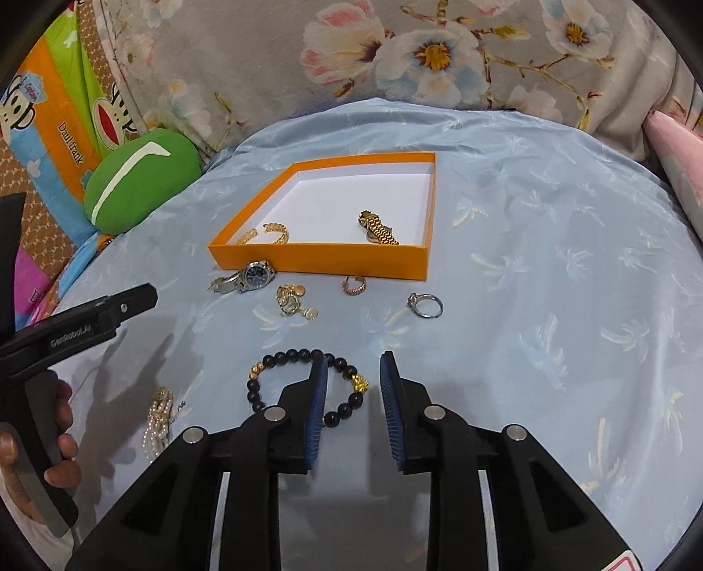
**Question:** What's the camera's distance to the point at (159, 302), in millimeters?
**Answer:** 244

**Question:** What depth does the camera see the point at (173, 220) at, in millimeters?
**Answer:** 422

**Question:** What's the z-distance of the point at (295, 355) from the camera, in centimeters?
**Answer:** 16.8

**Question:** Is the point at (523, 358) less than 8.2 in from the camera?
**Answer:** yes

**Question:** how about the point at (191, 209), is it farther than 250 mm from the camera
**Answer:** yes

